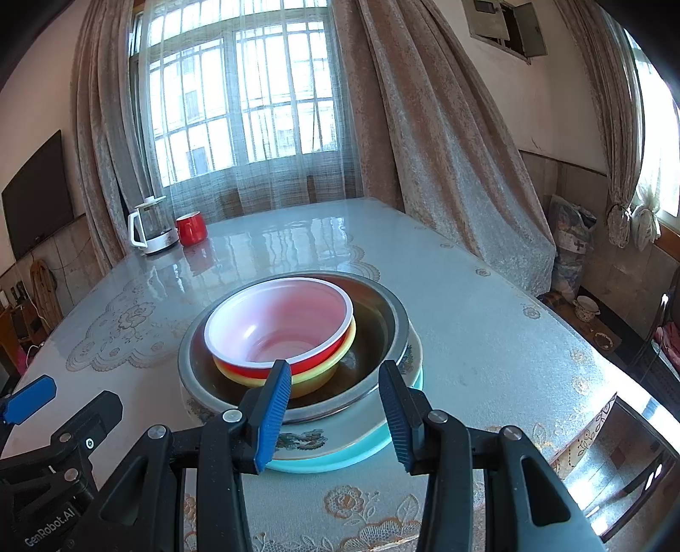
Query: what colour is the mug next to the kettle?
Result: the mug is red.
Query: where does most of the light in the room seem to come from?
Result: it's mostly bright daylight coming in through the windows.
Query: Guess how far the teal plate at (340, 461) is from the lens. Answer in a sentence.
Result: The teal plate at (340, 461) lies at roughly 150 millimeters from the camera.
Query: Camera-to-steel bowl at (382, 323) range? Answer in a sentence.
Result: The distance from the camera to the steel bowl at (382, 323) is 198 millimeters.
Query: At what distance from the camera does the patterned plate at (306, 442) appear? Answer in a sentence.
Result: The camera sees the patterned plate at (306, 442) at a depth of 136 millimeters.
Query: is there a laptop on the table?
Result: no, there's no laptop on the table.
